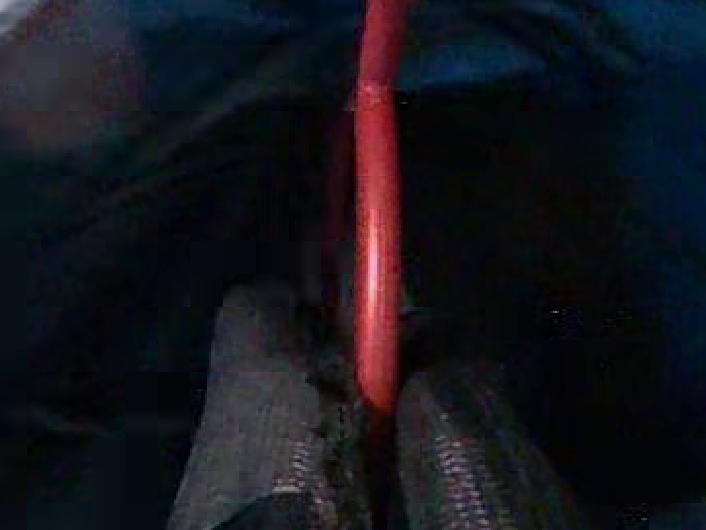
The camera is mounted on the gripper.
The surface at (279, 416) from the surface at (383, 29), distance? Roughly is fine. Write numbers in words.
three centimetres
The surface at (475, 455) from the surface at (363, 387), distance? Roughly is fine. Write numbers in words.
one centimetre
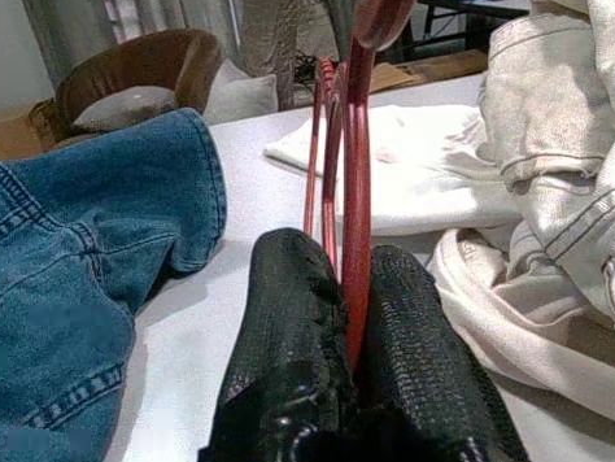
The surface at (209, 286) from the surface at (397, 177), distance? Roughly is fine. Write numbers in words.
sixteen centimetres
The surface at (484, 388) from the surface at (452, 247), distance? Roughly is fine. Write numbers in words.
twenty-three centimetres
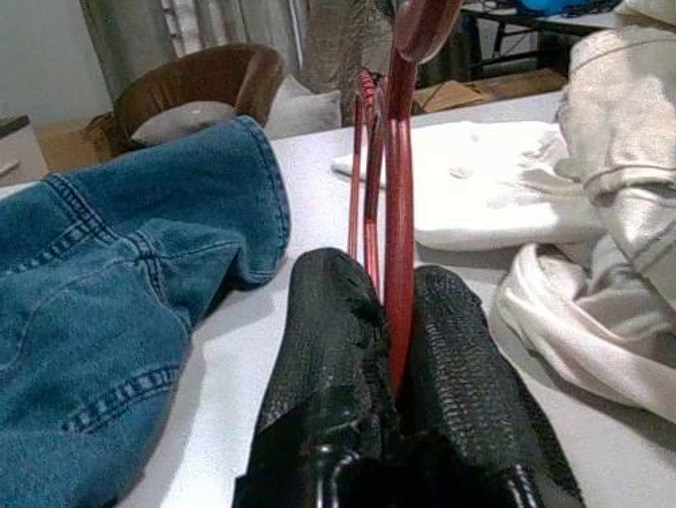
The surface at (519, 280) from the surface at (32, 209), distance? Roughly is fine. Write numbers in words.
twenty-eight centimetres
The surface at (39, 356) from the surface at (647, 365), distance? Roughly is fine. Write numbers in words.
twenty-six centimetres
